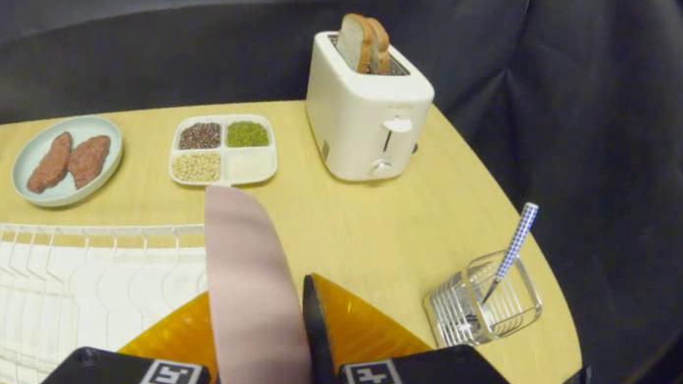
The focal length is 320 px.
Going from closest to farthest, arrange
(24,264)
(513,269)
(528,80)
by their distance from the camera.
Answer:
(24,264) < (513,269) < (528,80)

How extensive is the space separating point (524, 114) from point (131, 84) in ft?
3.386

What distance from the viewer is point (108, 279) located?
0.887ft

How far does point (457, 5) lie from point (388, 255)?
68.4cm

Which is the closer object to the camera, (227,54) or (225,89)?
(227,54)

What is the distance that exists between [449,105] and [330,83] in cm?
61.9

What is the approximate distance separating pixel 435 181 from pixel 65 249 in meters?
0.547

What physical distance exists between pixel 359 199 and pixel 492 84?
725mm

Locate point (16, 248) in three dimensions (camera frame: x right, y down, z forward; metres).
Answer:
(-0.420, 0.112, 0.247)

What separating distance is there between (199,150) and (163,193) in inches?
3.76

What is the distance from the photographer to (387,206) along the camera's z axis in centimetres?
45.3

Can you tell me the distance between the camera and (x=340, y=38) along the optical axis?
43.9 centimetres

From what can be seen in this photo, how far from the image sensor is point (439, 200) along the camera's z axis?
0.475m

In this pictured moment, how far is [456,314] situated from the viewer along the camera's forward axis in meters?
0.298

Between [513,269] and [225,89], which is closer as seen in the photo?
[513,269]

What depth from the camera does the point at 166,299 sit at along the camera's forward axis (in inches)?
10.93

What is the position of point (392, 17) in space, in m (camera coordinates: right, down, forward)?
(0.136, -0.438, 0.608)

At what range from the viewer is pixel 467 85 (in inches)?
33.25

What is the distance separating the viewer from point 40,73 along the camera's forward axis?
38.6cm

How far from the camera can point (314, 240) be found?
1.308 feet

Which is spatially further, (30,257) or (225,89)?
(225,89)

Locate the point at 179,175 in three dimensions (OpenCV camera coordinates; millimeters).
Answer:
(-225, -23, 403)

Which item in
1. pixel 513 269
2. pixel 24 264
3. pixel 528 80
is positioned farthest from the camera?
pixel 528 80
